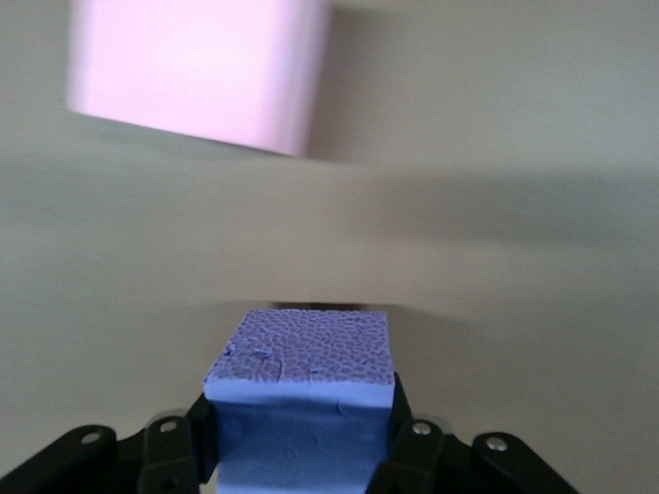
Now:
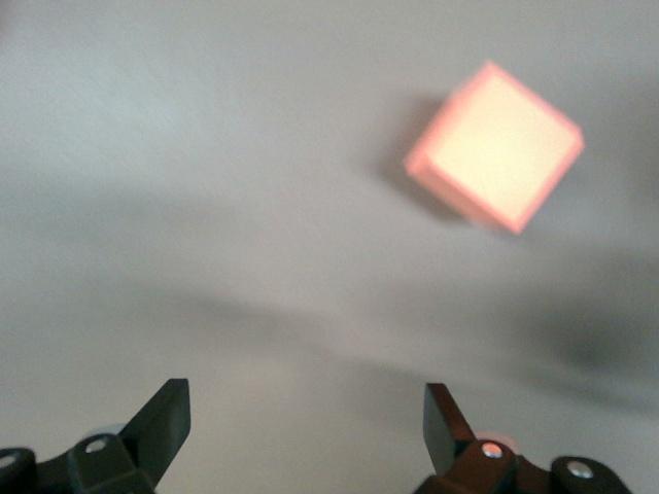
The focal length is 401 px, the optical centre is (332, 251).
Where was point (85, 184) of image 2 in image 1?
[529, 327]
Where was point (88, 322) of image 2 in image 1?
out of view
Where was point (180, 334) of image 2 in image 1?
out of view
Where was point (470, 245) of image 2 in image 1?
out of view
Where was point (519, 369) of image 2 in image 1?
out of view
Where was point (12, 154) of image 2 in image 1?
[423, 307]
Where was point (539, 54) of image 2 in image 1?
out of view
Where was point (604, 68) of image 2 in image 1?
out of view
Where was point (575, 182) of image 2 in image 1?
out of view
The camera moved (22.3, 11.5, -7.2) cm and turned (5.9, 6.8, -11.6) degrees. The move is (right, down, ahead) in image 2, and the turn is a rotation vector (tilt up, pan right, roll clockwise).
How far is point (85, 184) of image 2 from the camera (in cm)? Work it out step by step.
Match in image 1: (529, 327)
Lens distortion: small
Without the rotation = (529, 327) rotated by (-5.9, -6.8, 11.6) degrees = (455, 399)
Parallax in x = 455 - 85 = 370 px
Pixels from centre = 455 - 332 = 123 px
Depth = (focal length · move right - pixels from centre · move ahead) / parallax = (401 · 22.3 - 123 · (-7.2)) / 370 = (8942.3 - (-885.6)) / 370 = 9827.9 / 370 = 26.6 cm
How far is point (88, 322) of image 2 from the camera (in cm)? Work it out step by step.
Match in image 1: out of view, so can't triangulate
Depth ≈ 27.2 cm
